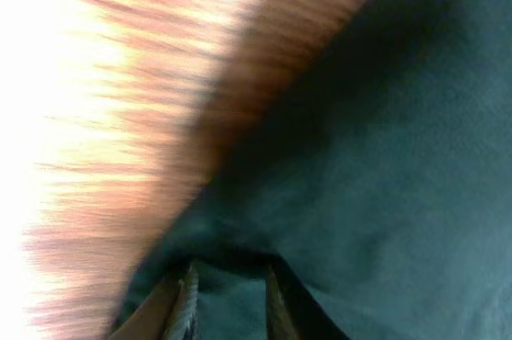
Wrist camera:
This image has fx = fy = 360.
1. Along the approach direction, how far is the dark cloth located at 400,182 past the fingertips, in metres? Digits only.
0.025
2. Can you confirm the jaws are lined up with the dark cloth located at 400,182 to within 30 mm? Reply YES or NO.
NO.
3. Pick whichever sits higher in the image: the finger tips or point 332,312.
The finger tips.
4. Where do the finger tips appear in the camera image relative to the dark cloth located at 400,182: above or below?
Below.
